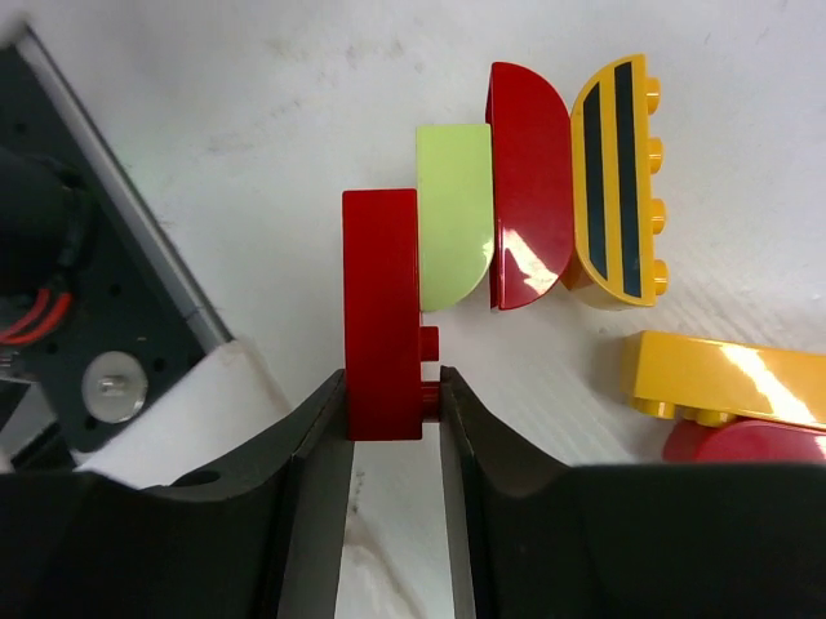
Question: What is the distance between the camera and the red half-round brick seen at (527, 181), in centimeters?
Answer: 12.5 centimeters

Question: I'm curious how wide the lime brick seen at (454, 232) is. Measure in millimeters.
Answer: 18 millimeters

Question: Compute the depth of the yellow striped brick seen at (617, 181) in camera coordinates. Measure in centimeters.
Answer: 12.4 centimeters

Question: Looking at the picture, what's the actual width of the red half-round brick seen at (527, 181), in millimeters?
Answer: 19 millimeters

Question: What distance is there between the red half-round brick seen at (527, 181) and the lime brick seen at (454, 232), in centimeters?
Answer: 2.2 centimeters

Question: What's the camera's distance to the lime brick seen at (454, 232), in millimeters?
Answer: 126 millimeters

